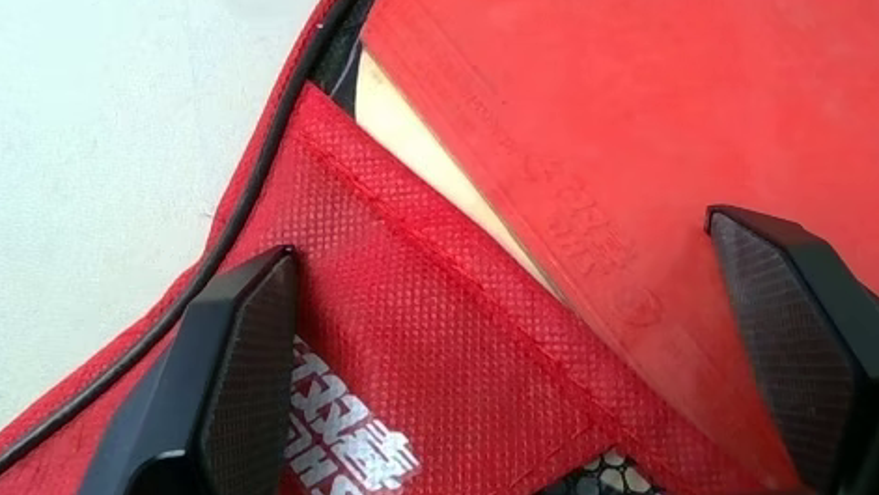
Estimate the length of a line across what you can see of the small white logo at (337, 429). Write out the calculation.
Real span ≈ 1.4 cm
Opposite edges: (296, 475), (362, 402)
Span in pixels = √((362 − 296)² + (475 − 402)²) = 98 px
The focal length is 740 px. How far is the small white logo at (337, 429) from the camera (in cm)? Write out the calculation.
Depth = focal length × real span / span in pixels = 740 × 1.4 / 98 = 10.6 cm
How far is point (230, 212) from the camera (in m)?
0.133
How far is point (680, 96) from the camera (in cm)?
12.8
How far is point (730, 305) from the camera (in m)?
0.117
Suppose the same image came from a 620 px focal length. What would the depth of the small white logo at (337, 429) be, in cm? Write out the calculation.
Depth = focal length × real span / span in pixels = 620 × 1.4 / 98 = 8.9 cm
